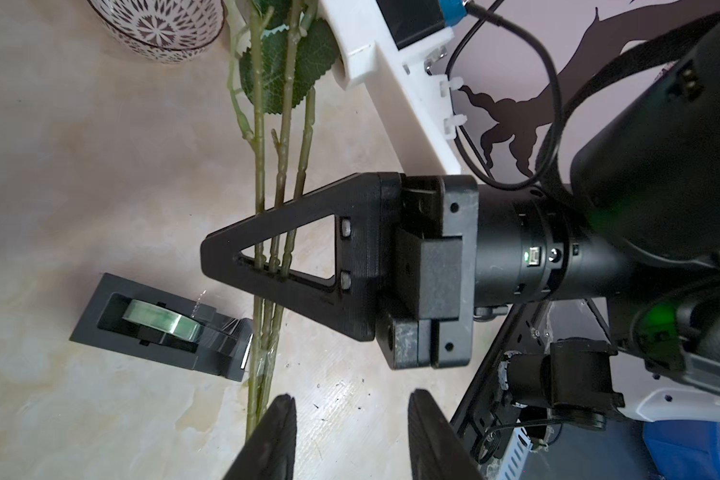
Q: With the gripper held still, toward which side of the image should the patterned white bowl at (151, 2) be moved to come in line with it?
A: right
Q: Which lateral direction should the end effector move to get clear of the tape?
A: right
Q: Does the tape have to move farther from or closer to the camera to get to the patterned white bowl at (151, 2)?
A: farther
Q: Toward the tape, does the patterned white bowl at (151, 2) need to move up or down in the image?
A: down
